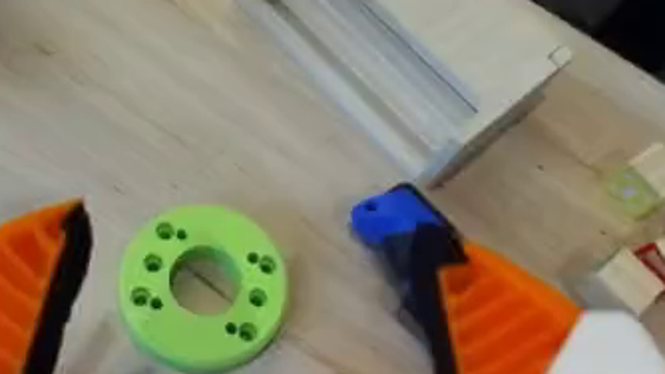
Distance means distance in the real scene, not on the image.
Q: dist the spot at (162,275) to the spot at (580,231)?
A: 10.1 in or so.
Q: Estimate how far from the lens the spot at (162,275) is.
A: 14.3 in.
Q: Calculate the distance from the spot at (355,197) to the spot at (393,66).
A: approx 3.3 in
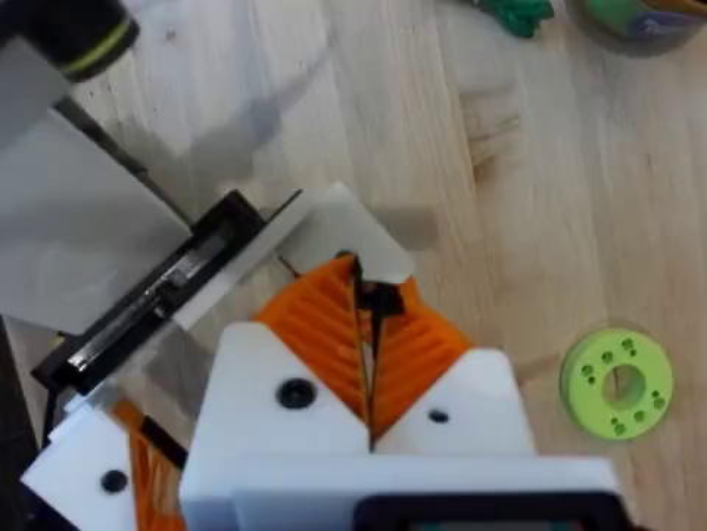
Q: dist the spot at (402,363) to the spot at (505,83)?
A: 12.3 in or so.
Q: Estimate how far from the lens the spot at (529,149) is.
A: 16.4 in.
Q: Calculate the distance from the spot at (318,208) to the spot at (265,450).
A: approx 4.8 in
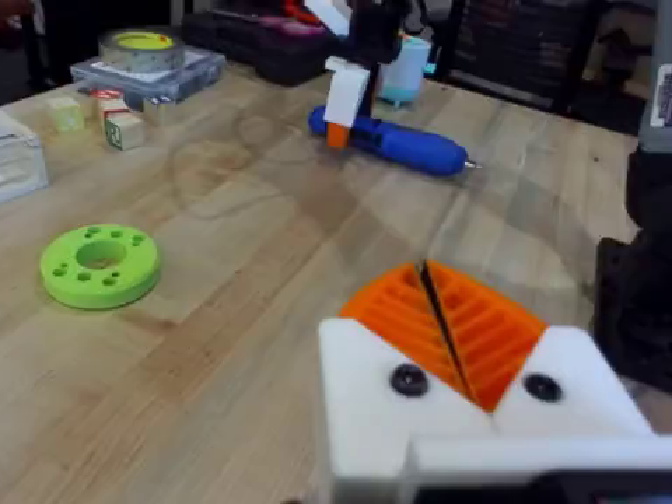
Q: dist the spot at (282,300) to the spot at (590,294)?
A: 11.4 in or so.
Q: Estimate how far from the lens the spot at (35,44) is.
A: 93.0 in.
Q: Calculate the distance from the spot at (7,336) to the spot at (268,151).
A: approx 14.4 in
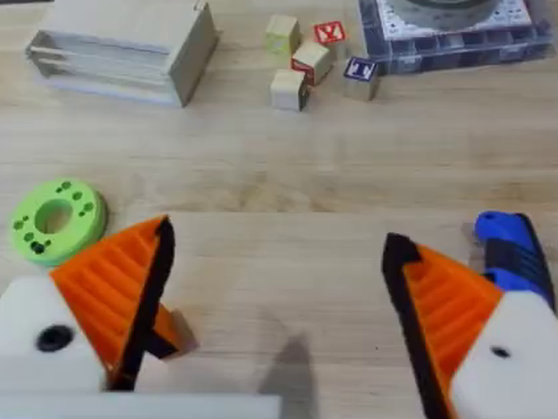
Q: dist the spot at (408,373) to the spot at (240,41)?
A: 15.9 in or so.
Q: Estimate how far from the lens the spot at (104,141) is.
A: 20.5 in.
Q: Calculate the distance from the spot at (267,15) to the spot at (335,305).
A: approx 14.4 in
